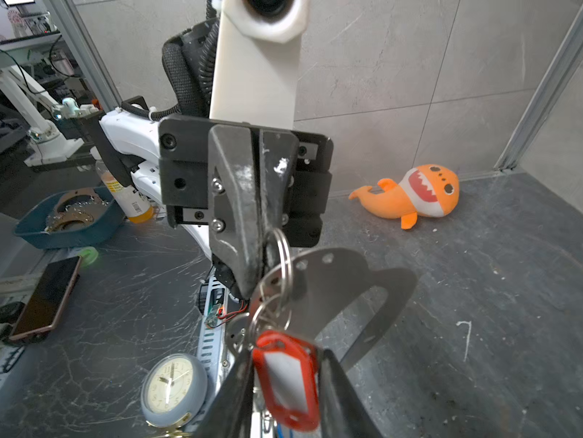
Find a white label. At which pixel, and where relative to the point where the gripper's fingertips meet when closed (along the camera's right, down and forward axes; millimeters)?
(289, 382), offset (3, 1, -12)

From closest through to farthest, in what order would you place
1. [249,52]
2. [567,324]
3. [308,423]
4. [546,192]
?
[308,423], [249,52], [567,324], [546,192]

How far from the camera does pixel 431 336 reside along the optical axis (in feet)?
1.347

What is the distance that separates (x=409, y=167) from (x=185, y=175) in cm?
73.7

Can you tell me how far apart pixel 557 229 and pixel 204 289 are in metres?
0.761

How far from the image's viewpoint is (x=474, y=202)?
617mm

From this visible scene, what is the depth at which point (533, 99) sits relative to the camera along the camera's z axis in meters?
0.641

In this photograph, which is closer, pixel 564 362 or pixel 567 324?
pixel 564 362

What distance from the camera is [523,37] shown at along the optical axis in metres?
0.554

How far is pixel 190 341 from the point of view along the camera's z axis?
430mm

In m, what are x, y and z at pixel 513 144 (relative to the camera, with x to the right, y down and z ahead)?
(0.629, -0.197, 0.711)

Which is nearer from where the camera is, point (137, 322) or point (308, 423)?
point (308, 423)

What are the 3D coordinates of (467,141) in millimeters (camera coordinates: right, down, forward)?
(495, -204, 702)

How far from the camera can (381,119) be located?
63.7 cm

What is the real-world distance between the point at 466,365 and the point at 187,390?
41.1 centimetres

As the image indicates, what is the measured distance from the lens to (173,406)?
324 mm

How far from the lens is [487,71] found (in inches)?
23.30

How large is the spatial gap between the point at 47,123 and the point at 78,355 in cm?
92.2
